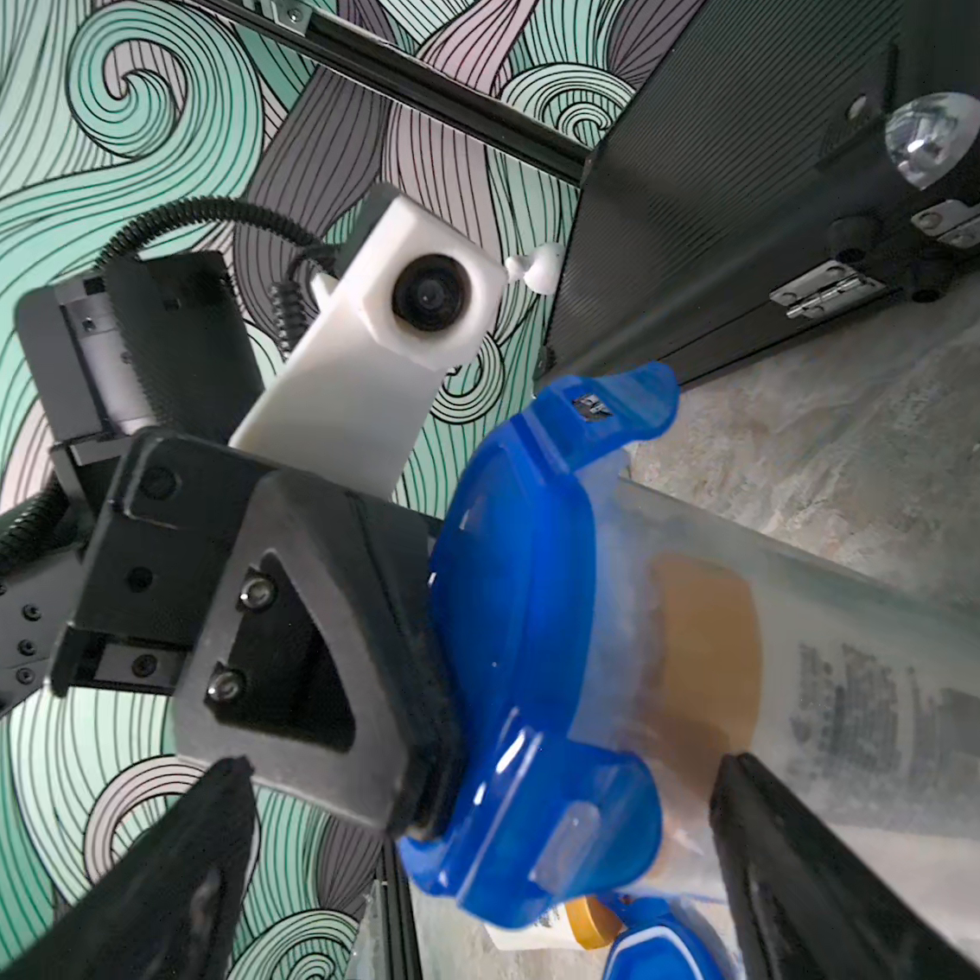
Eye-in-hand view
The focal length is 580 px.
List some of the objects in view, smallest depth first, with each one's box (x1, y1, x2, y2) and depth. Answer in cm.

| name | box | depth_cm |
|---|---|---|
| blue plastic object | [400, 364, 679, 927] | 8.3 |
| yellow and white object | [486, 897, 623, 951] | 25.7 |

